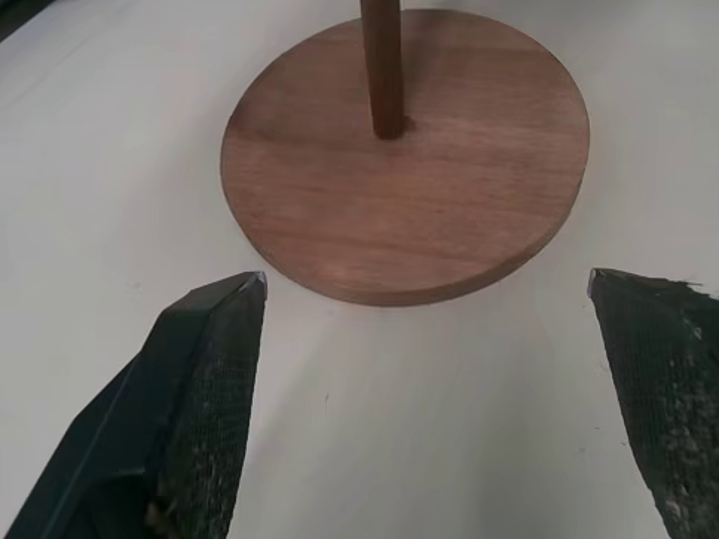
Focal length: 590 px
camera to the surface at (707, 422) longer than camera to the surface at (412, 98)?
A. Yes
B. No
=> B
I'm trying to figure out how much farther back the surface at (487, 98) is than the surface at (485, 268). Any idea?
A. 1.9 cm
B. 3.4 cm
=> B
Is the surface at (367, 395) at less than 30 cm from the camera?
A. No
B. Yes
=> B
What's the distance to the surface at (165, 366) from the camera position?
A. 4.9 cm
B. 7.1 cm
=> B
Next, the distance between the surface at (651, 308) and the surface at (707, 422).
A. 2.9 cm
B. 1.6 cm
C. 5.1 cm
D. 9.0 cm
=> B
